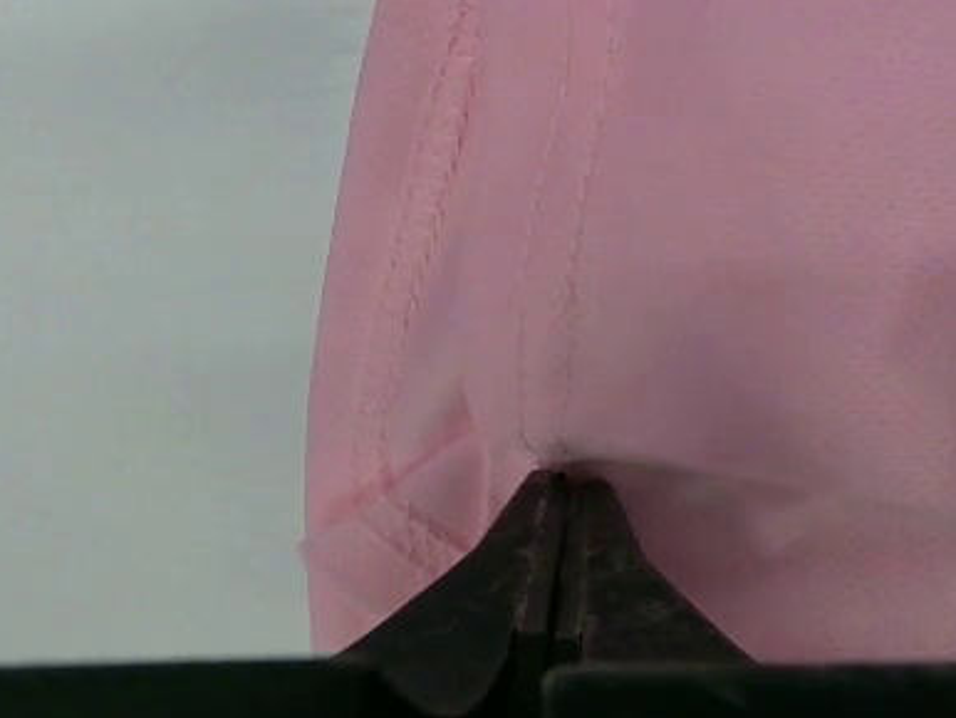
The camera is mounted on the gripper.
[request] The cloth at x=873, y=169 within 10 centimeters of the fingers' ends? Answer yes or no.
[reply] Yes.
